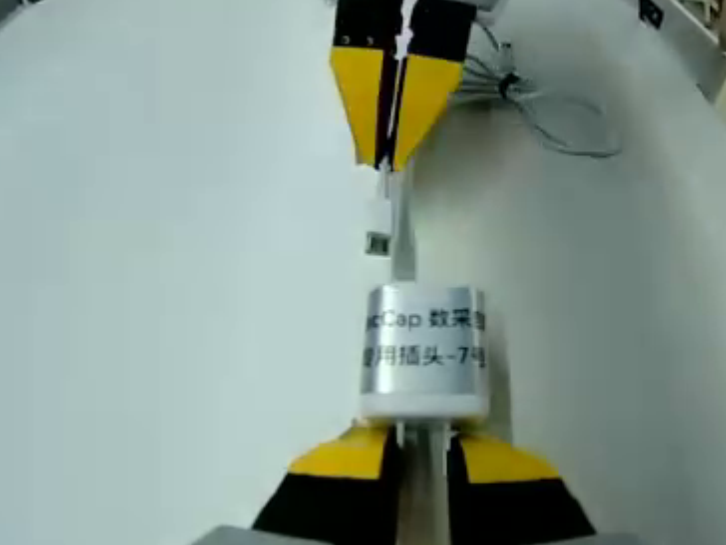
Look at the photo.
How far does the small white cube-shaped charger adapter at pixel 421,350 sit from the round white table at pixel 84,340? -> 156 millimetres
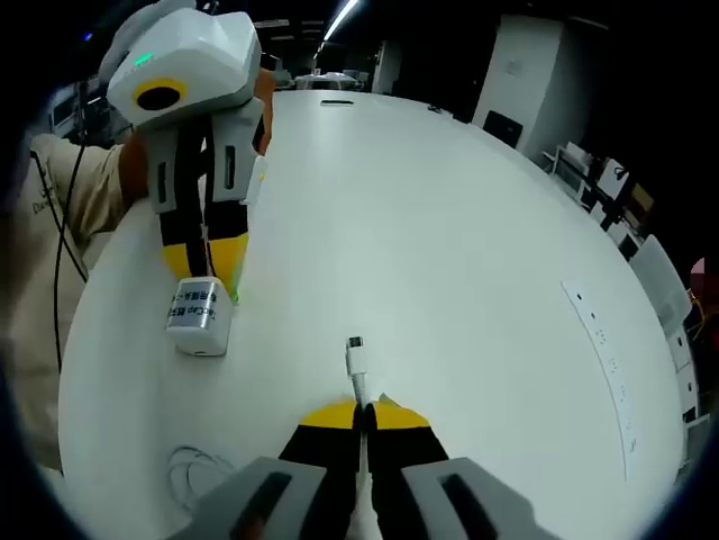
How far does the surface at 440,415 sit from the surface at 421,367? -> 35 millimetres
